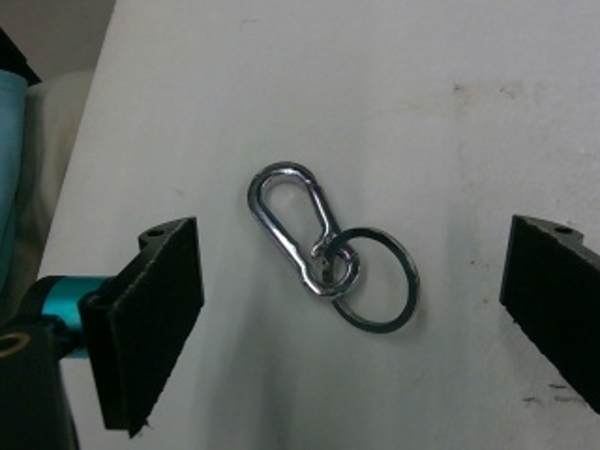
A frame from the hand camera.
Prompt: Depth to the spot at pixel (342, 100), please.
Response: Around 144 mm.

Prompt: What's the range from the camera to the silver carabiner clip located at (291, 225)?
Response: I'd estimate 131 mm.

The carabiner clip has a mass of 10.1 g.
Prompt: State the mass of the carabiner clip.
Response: The carabiner clip has a mass of 10.1 g.

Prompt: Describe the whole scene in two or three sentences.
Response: A shiny metal carabiner clip with a round ring attached lies on a pale, slightly marked surface. Two black gripper fingers reach in from the left and right, and the one on the left has a teal part beside it. Some fabric-like material in teal and beige is partly visible at the upper left edge.

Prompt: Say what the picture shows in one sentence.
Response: The picture shows a metal carabiner clip linked to a ring on a pale surface, between two black gripper fingers.

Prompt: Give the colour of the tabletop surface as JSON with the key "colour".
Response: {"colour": "white"}

